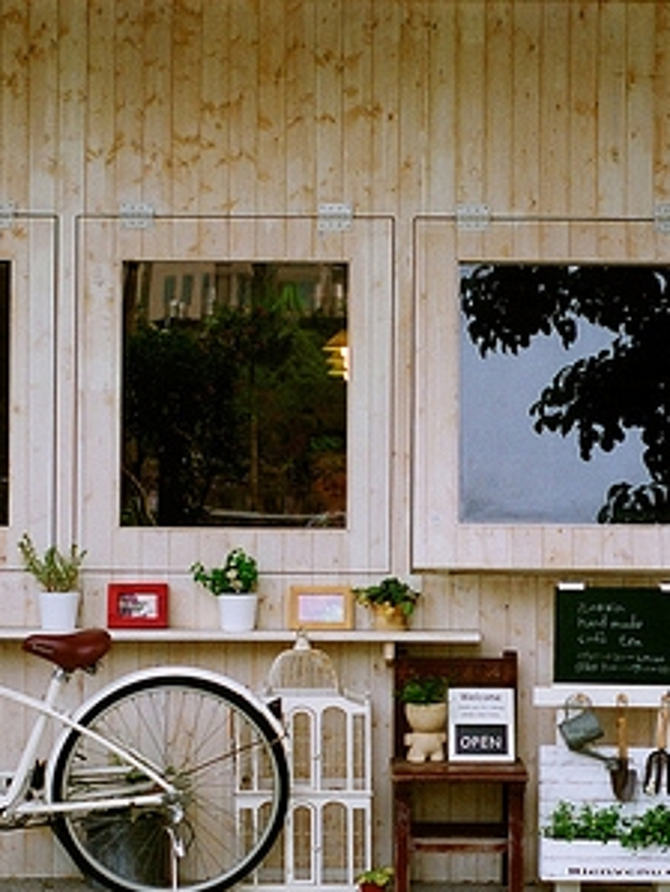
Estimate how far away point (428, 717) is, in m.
5.305
